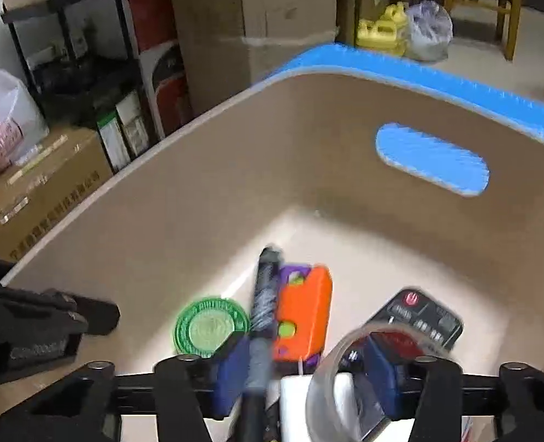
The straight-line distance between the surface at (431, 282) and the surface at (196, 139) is 183 mm.
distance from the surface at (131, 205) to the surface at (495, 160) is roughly 208 mm
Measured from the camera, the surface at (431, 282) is 268 mm away.
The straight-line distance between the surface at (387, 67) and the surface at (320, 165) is 300 mm.
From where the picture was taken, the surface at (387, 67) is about 515 mm away.
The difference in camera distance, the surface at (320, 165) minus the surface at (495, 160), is 81 mm.
